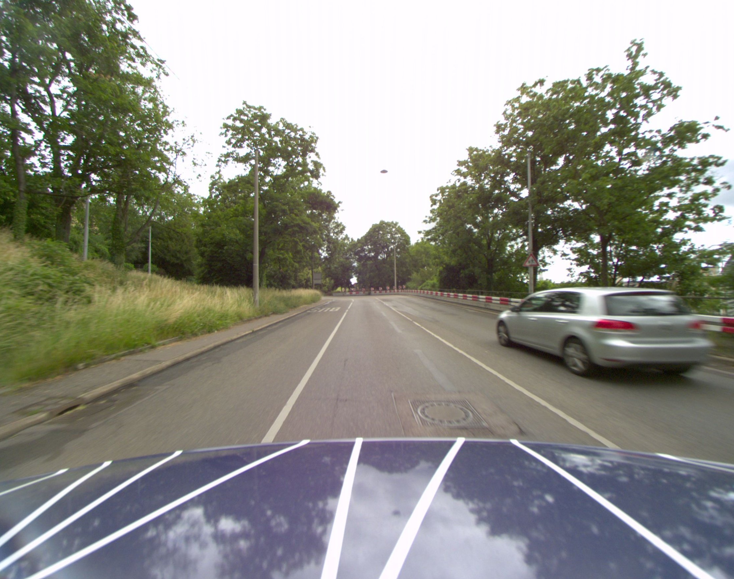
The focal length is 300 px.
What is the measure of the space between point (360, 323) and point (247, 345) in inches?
229

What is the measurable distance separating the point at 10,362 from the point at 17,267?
456 cm

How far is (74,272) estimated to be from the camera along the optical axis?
10239mm

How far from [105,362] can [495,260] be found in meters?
26.8

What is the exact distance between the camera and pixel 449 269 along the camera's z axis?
36006 mm

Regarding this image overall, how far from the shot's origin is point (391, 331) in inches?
459

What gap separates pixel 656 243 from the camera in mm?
20616

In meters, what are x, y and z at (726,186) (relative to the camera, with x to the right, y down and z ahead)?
(14.67, -4.23, 12.68)

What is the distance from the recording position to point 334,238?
39112 mm

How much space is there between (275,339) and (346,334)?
8.22ft

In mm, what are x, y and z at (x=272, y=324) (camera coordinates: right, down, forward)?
(-4543, 1683, 14255)

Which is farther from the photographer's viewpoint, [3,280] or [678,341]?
[3,280]

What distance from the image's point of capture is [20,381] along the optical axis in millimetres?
5020

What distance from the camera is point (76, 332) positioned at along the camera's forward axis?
663cm

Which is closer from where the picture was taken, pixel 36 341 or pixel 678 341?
pixel 678 341

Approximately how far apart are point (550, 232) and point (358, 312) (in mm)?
12655

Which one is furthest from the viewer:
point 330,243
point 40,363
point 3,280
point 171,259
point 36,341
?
point 171,259

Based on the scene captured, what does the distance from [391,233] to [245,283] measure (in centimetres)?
3212

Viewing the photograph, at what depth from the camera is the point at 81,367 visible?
5.92 meters

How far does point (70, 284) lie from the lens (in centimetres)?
904

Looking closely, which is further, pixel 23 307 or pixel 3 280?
pixel 3 280

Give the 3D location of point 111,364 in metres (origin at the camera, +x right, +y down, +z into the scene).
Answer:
(-5.66, 1.65, 6.52)

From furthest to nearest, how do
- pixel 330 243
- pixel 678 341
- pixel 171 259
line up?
pixel 171 259 > pixel 330 243 > pixel 678 341
